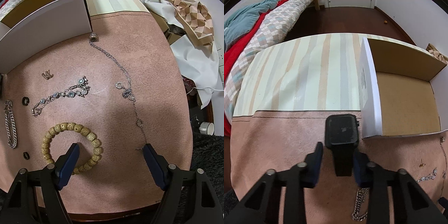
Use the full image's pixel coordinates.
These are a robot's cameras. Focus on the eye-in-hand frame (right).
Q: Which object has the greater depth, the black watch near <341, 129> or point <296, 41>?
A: That would be point <296, 41>.
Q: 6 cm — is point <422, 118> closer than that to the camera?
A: no
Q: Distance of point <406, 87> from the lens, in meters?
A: The camera is 0.159 m from point <406, 87>.
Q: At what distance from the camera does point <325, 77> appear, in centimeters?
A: Close to 17.2 cm.
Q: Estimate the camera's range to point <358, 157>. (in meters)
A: Its depth is about 0.090 m.
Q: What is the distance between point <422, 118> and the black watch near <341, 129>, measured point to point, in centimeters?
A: Looks like 15.5 cm.
